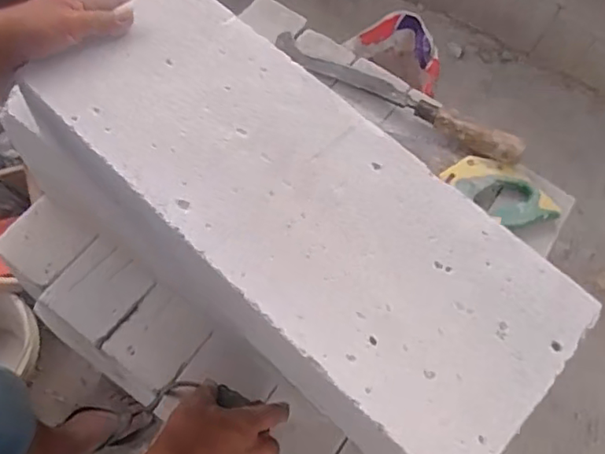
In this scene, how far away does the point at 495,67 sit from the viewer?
1729 millimetres

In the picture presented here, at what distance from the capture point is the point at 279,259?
17.93 inches

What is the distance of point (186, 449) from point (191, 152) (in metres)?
0.268

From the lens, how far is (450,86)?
5.567ft

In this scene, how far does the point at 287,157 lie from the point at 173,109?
11.1cm

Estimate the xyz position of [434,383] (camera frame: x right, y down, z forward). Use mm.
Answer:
(94, 111, 430)

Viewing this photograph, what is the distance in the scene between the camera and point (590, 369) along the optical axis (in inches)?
53.02

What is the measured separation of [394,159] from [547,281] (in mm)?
156

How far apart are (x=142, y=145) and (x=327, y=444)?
1.332 ft

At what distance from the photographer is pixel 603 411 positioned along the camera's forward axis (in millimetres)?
1337

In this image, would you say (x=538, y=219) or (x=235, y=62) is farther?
(x=538, y=219)

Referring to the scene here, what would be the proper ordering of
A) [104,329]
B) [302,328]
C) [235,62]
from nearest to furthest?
[302,328] < [235,62] < [104,329]

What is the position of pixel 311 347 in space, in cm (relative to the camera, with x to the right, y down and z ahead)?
(0.6, 8.7, 43.0)

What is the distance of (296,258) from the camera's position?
1.502ft

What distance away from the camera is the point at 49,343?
125.4 cm

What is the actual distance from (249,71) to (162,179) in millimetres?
135

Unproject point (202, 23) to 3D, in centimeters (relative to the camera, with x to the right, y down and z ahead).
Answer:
(-9.7, -19.7, 54.7)

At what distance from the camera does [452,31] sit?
1.759 meters

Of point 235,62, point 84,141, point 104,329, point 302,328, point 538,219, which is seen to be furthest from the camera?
point 538,219

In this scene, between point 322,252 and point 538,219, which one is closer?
point 322,252

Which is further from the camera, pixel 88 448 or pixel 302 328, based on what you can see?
pixel 88 448

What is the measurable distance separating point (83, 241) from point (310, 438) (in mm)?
372

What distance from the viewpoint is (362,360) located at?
432 mm
